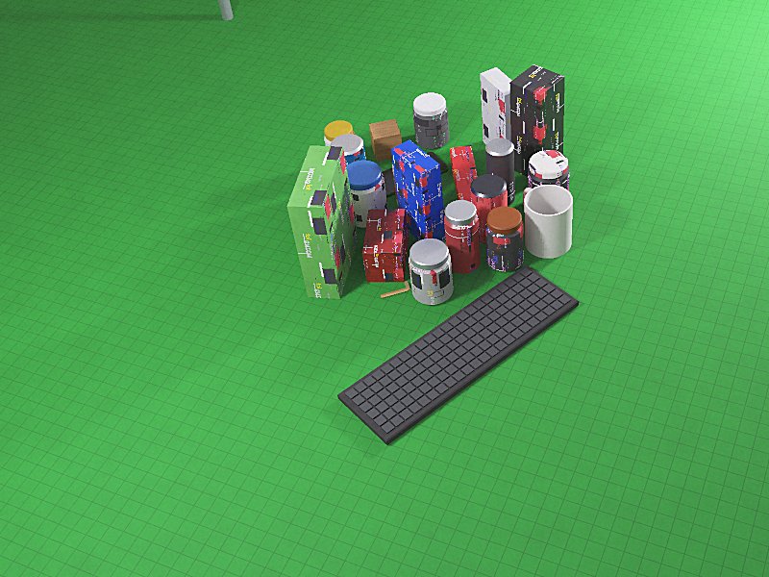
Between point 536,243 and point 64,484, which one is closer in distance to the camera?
point 64,484

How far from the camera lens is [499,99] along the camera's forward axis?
200.2 centimetres

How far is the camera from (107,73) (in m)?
2.496

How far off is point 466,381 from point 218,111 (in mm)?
990

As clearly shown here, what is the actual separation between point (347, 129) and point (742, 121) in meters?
0.809

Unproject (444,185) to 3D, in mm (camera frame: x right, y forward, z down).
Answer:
(121, 2070, -207)

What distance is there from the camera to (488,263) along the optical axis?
1.885 meters

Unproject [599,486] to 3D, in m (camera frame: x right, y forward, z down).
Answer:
(0.322, 1.543, 0.296)

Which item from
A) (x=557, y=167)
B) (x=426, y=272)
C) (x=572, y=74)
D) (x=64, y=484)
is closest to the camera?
(x=64, y=484)

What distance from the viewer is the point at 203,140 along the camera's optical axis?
7.420 feet

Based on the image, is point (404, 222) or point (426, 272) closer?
point (426, 272)

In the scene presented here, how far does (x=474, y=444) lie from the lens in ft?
5.315

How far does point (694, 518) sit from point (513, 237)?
578 millimetres

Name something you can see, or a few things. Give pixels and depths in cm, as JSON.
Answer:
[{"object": "jar", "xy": [431, 271], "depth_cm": 177.8}]

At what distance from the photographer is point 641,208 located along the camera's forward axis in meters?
1.961

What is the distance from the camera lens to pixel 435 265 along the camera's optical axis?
1771 mm

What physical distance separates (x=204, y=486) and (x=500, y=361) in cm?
52.4

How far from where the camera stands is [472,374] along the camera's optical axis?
1.702 metres
